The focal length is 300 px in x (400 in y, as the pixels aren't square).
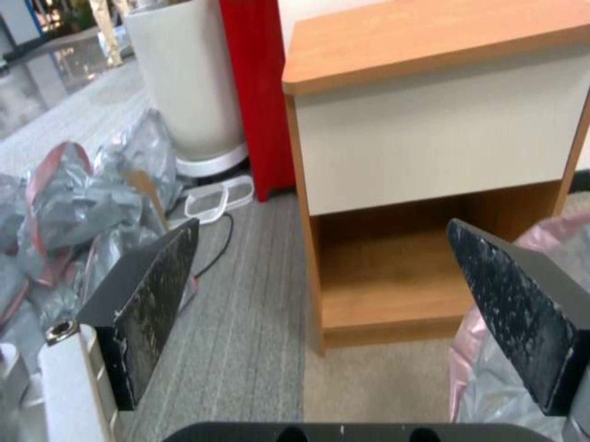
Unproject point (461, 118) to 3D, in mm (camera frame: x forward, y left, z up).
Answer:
(392, -218, 100)

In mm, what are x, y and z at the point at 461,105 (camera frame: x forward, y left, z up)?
(384, -214, 111)

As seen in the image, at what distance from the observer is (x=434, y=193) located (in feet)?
1.47

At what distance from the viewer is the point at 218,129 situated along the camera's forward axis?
1064 millimetres

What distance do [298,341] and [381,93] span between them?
44.6 cm

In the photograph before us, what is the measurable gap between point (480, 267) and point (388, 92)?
311mm

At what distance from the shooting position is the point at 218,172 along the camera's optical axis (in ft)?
3.71

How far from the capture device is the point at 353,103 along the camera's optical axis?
0.39 metres

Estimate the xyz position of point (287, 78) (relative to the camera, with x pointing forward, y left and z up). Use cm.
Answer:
(38.1, 0.9, 13.6)

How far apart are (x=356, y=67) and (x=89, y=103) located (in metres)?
2.80

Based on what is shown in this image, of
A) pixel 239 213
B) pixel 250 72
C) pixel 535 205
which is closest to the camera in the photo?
pixel 535 205

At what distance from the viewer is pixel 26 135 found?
7.186 ft

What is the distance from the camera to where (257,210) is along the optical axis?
1020mm

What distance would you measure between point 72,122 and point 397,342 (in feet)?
8.32

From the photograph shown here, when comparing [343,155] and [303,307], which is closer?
[343,155]

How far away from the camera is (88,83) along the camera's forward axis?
2.95 metres

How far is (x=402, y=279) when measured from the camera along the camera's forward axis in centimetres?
64.2

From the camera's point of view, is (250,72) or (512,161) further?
(250,72)

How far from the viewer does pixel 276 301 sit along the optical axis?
29.74 inches

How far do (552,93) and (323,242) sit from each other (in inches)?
19.18

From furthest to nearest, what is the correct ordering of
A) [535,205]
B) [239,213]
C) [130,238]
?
[239,213] → [130,238] → [535,205]

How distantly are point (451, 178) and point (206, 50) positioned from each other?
2.622 feet

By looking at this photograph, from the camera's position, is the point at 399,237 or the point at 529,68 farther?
the point at 399,237
